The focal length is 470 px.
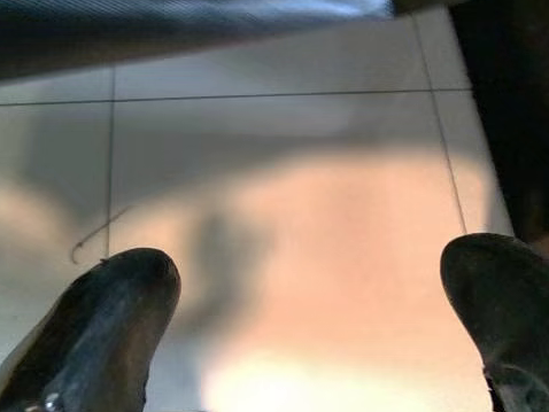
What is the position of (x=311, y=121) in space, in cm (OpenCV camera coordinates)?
(6.6, -15.1, 82.8)

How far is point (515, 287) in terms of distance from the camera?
0.08m

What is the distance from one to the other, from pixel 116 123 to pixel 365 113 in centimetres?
43.5

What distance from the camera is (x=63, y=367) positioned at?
0.06m

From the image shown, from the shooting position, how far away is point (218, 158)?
79.1cm

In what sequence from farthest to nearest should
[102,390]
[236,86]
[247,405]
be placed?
[236,86] > [247,405] > [102,390]

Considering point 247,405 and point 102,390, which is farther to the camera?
point 247,405

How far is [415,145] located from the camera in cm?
82.1

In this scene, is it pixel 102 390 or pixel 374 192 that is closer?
pixel 102 390

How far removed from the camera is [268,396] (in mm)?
628

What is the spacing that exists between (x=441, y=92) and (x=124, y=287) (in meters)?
0.90

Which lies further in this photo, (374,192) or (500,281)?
(374,192)

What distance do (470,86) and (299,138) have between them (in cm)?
34.9

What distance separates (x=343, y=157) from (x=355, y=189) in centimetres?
6.2

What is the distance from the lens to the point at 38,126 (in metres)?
0.79

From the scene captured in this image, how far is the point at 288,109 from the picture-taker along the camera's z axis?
0.83 meters

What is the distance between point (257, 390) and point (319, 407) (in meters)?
0.09

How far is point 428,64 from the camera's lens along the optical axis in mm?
902

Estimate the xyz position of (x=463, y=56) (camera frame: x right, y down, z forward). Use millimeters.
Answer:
(372, -294, 918)

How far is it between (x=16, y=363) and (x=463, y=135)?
87.4 centimetres

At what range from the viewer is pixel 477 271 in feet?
0.29

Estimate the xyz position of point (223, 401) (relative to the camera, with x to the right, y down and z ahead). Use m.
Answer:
(-0.069, 0.263, 0.620)

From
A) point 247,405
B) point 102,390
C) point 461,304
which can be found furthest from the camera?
point 247,405
